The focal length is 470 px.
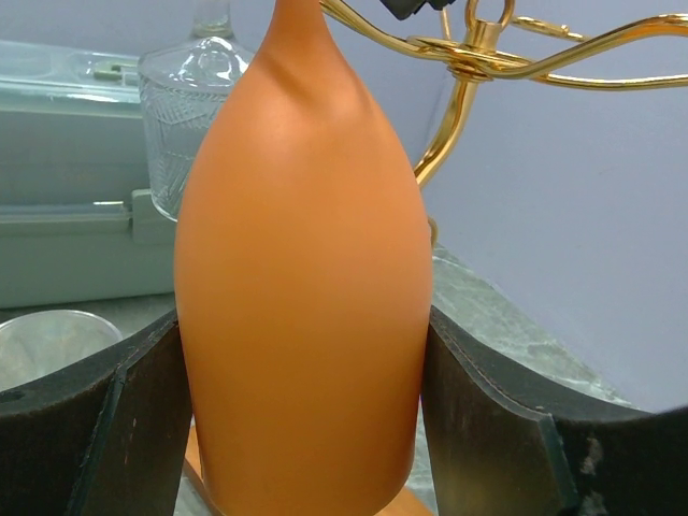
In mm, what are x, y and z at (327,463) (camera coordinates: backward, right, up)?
(-111, -4, -49)

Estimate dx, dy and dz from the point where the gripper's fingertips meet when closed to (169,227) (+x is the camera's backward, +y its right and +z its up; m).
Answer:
(-0.295, -0.158, 0.047)

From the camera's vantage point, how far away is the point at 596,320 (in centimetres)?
57.3

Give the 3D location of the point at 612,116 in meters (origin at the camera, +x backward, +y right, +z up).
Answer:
(-0.545, 0.310, 0.164)

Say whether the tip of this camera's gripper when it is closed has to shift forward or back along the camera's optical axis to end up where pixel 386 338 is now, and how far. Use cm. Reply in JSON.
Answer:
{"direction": "back", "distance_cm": 4.3}

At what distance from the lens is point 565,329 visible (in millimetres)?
604

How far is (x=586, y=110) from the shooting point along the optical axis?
569 mm

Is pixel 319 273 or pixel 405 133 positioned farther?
pixel 405 133

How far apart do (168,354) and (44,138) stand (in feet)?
1.182

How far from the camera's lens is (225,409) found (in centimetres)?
11.0

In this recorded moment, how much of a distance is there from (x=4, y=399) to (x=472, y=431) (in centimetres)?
8.2

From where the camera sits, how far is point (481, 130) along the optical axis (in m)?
0.708

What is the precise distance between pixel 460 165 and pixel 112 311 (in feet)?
1.788

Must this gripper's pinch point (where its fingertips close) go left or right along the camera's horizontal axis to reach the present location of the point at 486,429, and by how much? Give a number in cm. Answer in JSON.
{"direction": "right", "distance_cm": 3.6}

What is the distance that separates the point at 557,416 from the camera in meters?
0.063

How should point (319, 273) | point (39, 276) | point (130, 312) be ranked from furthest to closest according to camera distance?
point (130, 312)
point (39, 276)
point (319, 273)

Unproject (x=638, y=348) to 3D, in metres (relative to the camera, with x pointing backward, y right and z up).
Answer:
(-0.534, 0.331, -0.103)

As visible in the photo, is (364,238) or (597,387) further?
(597,387)

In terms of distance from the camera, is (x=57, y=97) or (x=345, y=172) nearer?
(x=345, y=172)

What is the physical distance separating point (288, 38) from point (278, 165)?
0.092ft

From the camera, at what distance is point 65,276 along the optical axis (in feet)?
1.424

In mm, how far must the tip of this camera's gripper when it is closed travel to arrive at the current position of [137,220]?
333

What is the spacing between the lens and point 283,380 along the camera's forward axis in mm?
103

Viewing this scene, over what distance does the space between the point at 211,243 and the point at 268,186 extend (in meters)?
0.018

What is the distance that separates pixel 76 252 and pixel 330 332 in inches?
15.95

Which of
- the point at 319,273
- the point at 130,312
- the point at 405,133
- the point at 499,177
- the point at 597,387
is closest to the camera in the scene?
the point at 319,273

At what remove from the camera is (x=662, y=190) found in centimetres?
50.5
